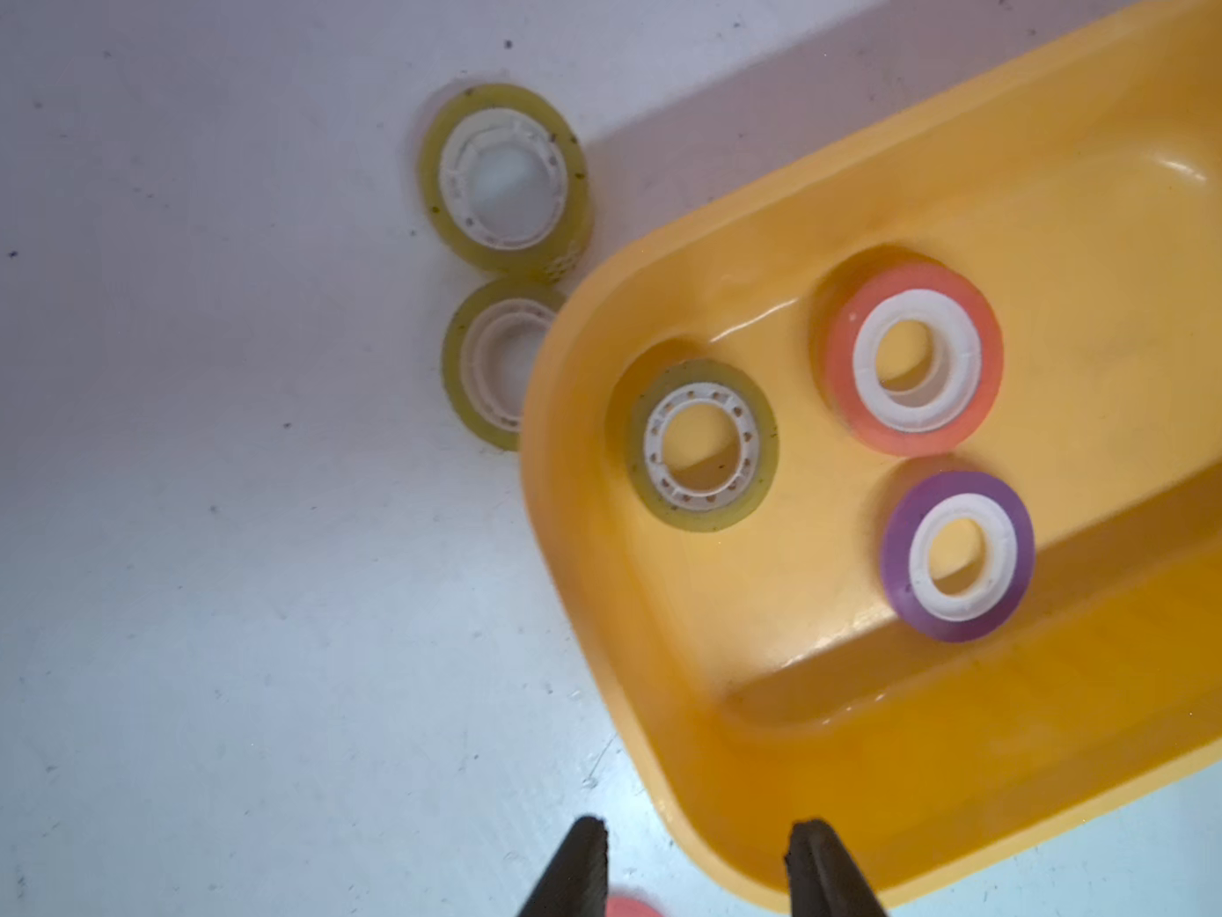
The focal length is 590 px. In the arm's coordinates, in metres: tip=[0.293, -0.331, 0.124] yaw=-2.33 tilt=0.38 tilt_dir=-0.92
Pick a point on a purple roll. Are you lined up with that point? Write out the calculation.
Purple roll: at (900, 566)
Going straight down, the gripper lands at: (673, 650)
Error right in the image ≈ 0.076 m
Error up in the image ≈ 0.026 m
Image right, in the arm's axes = (cos(yaw), sin(yaw)) = (cos(-2.33), sin(-2.33)) = (-0.688, -0.725)
Image up, in the arm's axes = (-sin(yaw), cos(yaw)) = (0.725, -0.688)
Move = error right * image right + error up * image up = 0.076 * (-0.688, -0.725) + 0.026 * (0.725, -0.688) = (-0.033, -0.073) m
Target = tip + move = (0.293, -0.331) + (-0.033, -0.073) = (0.260, -0.404) m
Length of the move = sqrt((-0.033)^2 + (-0.073)^2) = 0.080 m
Lined up (within 0.02 m)? 0.080 >= 0.02, so no
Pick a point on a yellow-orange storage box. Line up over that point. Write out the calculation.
Yellow-orange storage box: at (855, 776)
Going straight down, the gripper lands at: (673, 650)
Error right in the image ≈ 0.058 m
Error up in the image ≈ -0.036 m
Image right, in the arm's axes = (cos(yaw), sin(yaw)) = (cos(-2.33), sin(-2.33)) = (-0.688, -0.725)
Image up, in the arm's axes = (-sin(yaw), cos(yaw)) = (0.725, -0.688)
Move = error right * image right + error up * image up = 0.058 * (-0.688, -0.725) + (-0.036) * (0.725, -0.688) = (-0.066, -0.017) m
Target = tip + move = (0.293, -0.331) + (-0.066, -0.017) = (0.227, -0.348) m
Length of the move = sqrt((-0.066)^2 + (-0.017)^2) = 0.068 m
Lined up to begin with (within 0.02 m)? 0.068 >= 0.02, so no
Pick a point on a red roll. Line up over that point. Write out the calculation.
Red roll: at (841, 392)
Going straight down, the gripper lands at: (673, 650)
Error right in the image ≈ 0.052 m
Error up in the image ≈ 0.078 m
Image right, in the arm's axes = (cos(yaw), sin(yaw)) = (cos(-2.33), sin(-2.33)) = (-0.688, -0.725)
Image up, in the arm's axes = (-sin(yaw), cos(yaw)) = (0.725, -0.688)
Move = error right * image right + error up * image up = 0.052 * (-0.688, -0.725) + 0.078 * (0.725, -0.688) = (0.021, -0.091) m
Target = tip + move = (0.293, -0.331) + (0.021, -0.091) = (0.314, -0.422) m
Length of the move = sqrt(0.021^2 + (-0.091)^2) = 0.093 m
Lined up to begin with (within 0.02 m)? 0.093 >= 0.02, so no
